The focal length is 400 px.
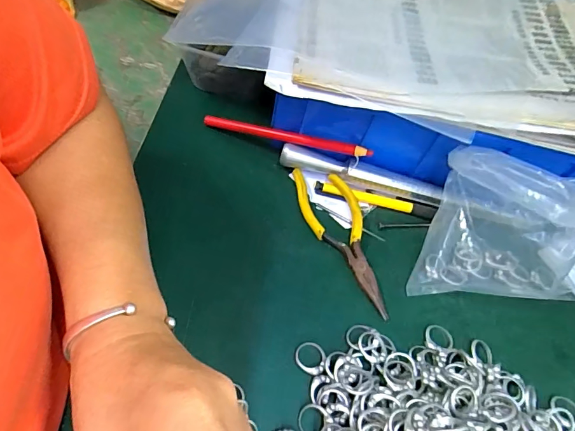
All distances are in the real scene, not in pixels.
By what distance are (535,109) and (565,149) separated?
0.116 feet

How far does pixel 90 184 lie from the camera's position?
237 mm

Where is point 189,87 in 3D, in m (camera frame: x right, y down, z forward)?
(-0.104, -0.135, 0.416)

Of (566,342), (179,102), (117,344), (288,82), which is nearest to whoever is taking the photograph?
(117,344)

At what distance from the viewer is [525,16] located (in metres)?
0.397

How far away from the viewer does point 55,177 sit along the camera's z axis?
23.1cm

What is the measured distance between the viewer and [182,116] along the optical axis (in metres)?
0.394

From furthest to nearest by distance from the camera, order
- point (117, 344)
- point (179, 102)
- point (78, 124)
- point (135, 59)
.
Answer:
point (135, 59), point (179, 102), point (78, 124), point (117, 344)

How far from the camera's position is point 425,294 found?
1.092ft

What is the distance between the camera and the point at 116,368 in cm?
16.8

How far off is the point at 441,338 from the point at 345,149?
16.6cm

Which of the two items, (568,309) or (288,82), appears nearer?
(288,82)

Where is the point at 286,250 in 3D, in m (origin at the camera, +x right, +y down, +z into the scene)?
(-0.002, 0.029, 0.338)

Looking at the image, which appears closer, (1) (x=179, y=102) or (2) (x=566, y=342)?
(2) (x=566, y=342)

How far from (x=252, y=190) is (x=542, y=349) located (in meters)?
0.261

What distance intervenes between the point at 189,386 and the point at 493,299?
0.272m

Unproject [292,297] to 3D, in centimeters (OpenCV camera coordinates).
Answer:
(0.3, 6.3, 31.5)

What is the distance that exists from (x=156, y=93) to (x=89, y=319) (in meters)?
1.421

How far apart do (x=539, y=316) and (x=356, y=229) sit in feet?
0.520

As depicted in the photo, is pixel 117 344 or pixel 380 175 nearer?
pixel 117 344

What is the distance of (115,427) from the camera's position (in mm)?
156

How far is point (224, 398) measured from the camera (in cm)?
16.7

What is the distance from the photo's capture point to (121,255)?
217mm
